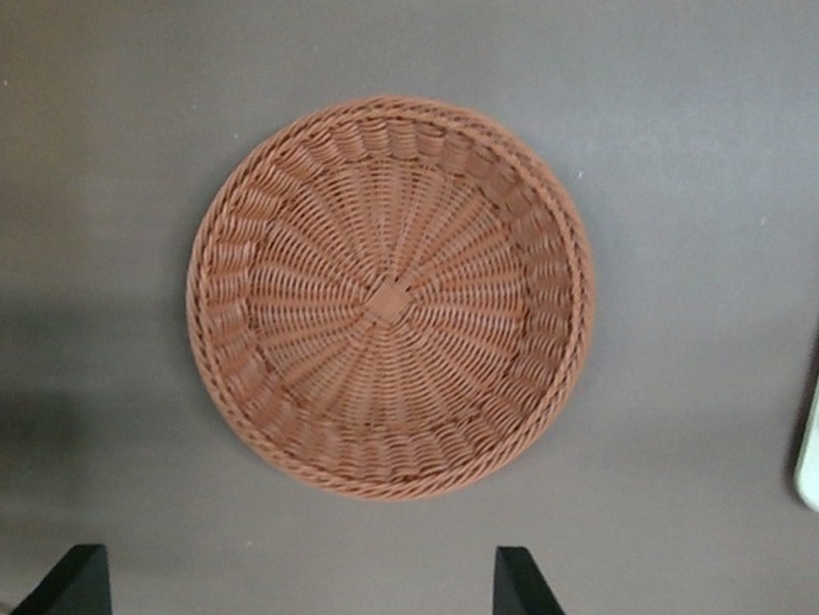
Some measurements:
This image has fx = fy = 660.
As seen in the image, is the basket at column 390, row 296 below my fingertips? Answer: no
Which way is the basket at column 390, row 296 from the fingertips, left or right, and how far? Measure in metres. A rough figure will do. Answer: right 0.04 metres
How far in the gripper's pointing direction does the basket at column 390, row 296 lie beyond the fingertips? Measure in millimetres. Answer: 361 millimetres
